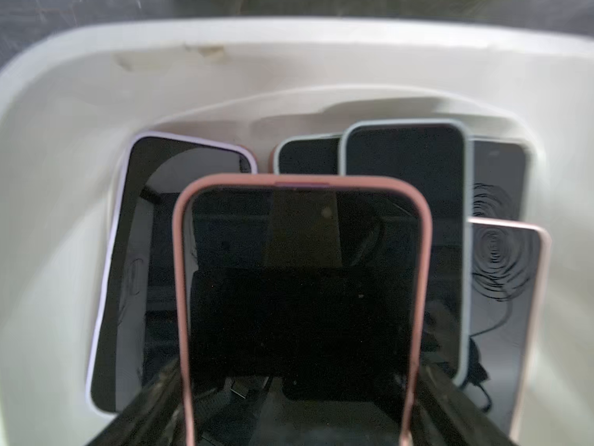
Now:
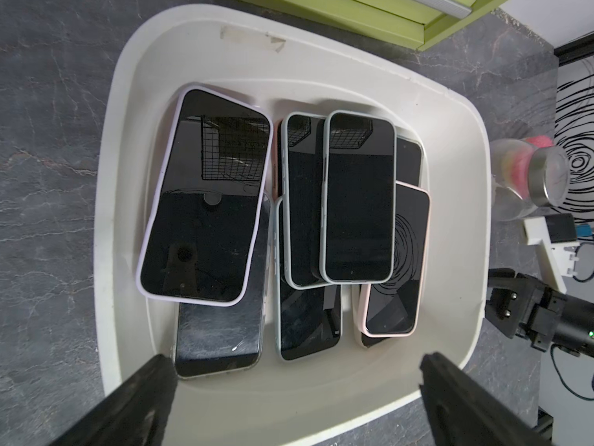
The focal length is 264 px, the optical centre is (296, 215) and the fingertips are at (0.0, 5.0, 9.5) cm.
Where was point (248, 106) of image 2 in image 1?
[213, 143]
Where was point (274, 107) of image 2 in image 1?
[261, 133]
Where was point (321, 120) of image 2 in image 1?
[333, 143]
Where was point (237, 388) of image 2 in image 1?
out of view
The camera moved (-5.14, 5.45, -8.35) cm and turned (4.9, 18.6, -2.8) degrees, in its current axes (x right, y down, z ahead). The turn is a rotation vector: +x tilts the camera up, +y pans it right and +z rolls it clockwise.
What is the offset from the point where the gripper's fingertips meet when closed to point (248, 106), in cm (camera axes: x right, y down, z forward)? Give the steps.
Same point in image 1: (213, 143)
Lens distortion: small
Corrected for the turn = (213, 143) rotated by (-4.9, -18.6, 2.8) degrees = (111, 150)
Shift in x = 111 - 248 = -137 px
Pixels from centre = 111 - 296 = -185 px
Depth = (focal length · move right - pixels from centre · move ahead) / shift = (264 · (-5.14) - (-185) · (-8.35)) / (-137) = (-1356.96 - 1544.75) / (-137) = -2901.71 / (-137) = 21.2 cm
Right of the camera ≈ -3.8 cm
Down from the camera ≈ -8.2 cm
From the fingertips = (right, down, depth) - fingertips = (-3.8, -8.2, 21.2) - (0.0, 5.0, 9.5) = (-3.8, -13.2, 11.7) cm
Between the fingers? no
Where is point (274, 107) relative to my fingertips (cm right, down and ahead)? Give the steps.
Same point in image 1: (261, 133)
Lens distortion: small
Corrected for the turn = (261, 133) rotated by (-4.9, -18.6, 2.8) degrees = (173, 147)
Shift in x = 173 - 274 = -101 px
Pixels from centre = 173 - 296 = -123 px
Depth = (focal length · move right - pixels from centre · move ahead) / shift = (264 · (-5.14) - (-123) · (-8.35)) / (-101) = (-1356.96 - 1027.05) / (-101) = -2384.01 / (-101) = 23.6 cm
Right of the camera ≈ -1.9 cm
Down from the camera ≈ -9.1 cm
From the fingertips = (right, down, depth) - fingertips = (-1.9, -9.1, 23.6) - (0.0, 5.0, 9.5) = (-1.9, -14.1, 14.1) cm
Between the fingers? no
